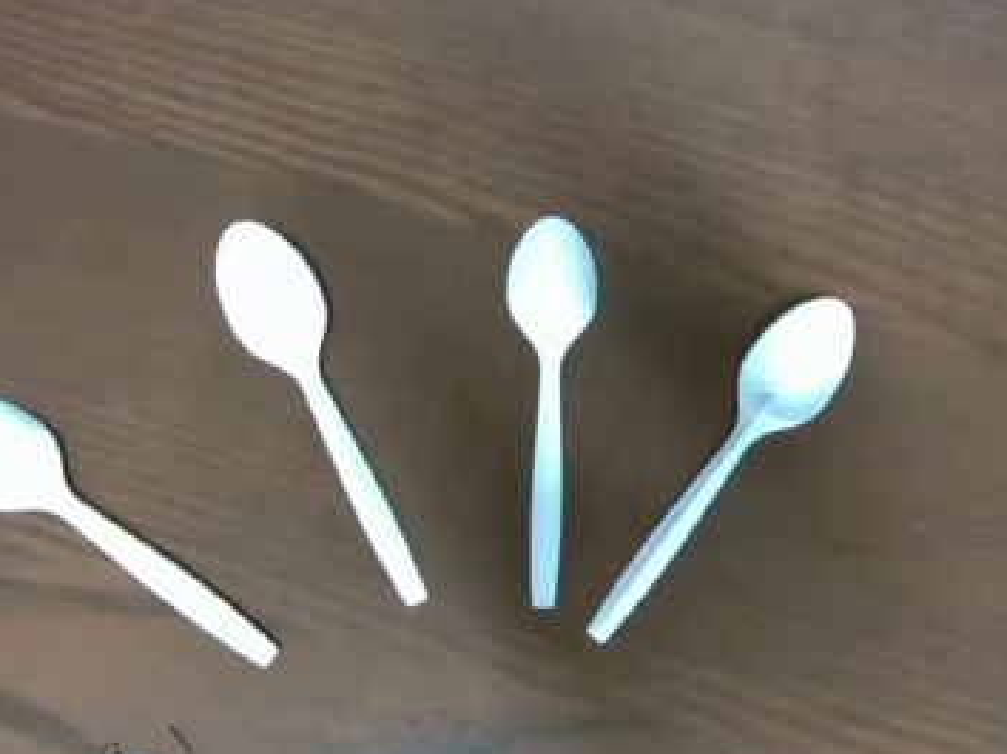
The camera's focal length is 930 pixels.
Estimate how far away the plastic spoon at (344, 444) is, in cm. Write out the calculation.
Real size: about 17.0 cm
Edges: (234, 223), (423, 602)
Apparent size = sqrt((423 - 234)^2 + (602 - 223)^2) = 424 px
Distance = focal length * real size / apparent size = 930 * 17.0 / 424 = 37.3 cm
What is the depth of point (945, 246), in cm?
40.8
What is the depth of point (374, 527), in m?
0.352
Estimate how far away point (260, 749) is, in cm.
32.9
